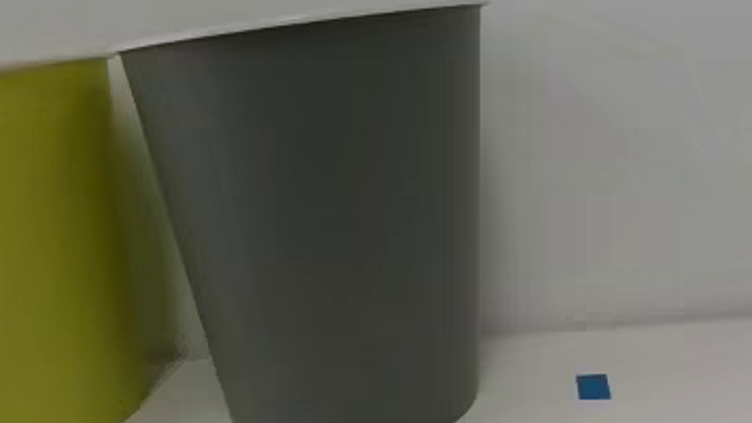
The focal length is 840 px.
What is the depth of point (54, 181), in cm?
47.0
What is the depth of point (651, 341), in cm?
56.9
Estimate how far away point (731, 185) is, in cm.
56.4
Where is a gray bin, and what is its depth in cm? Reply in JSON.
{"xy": [326, 220], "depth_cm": 41.0}
